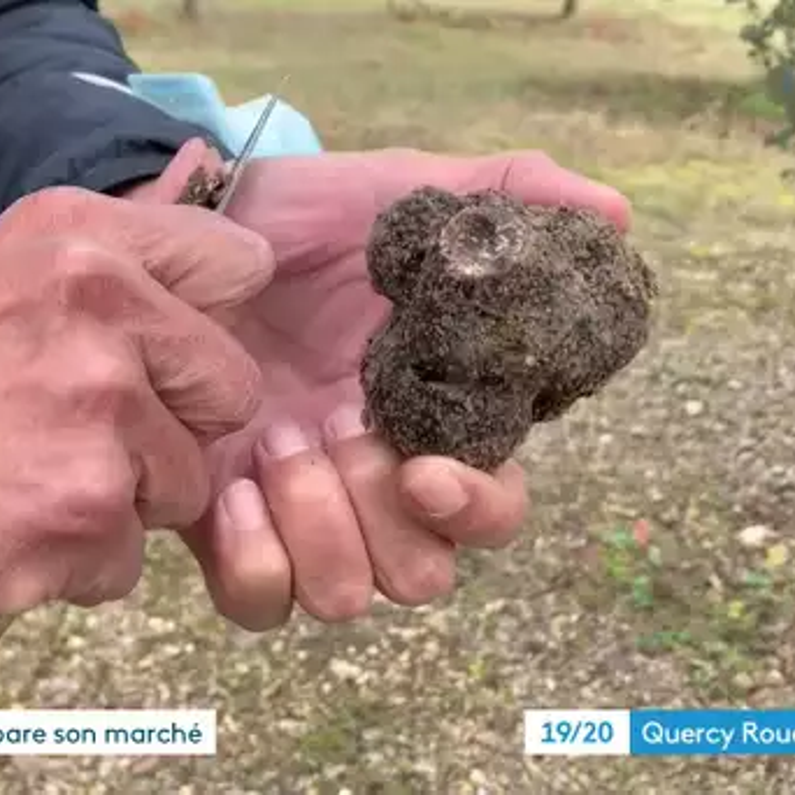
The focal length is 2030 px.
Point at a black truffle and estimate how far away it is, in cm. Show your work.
Pixel: (496, 319)
Opposite edges: (366, 400), (624, 240)
Apparent size = sqrt((624 - 366)**2 + (400 - 240)**2) = 304 px
True size ~ 8.1 cm
Distance from the camera = focal length * true size / apparent size = 2030 * 8.1 / 304 = 54.1 cm
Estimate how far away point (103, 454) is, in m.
0.454
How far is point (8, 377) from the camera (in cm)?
45.2
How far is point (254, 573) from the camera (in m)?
0.521
